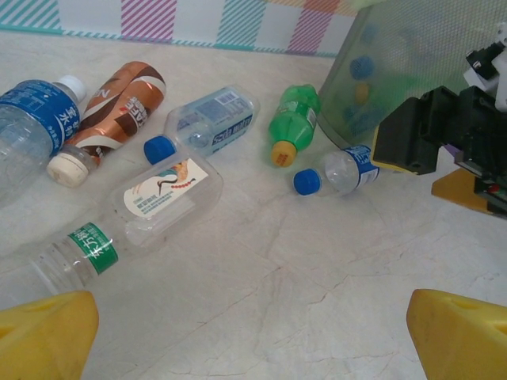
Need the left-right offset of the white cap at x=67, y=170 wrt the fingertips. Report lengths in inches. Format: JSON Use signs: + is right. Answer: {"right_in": -6.6}
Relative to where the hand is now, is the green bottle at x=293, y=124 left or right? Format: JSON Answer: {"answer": "right"}
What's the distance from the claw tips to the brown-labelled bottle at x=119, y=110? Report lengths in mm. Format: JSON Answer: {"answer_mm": 289}
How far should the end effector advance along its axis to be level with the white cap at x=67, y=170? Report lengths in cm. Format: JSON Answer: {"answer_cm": 19.6}
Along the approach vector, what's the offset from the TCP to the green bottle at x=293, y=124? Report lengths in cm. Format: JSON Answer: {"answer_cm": 32.7}
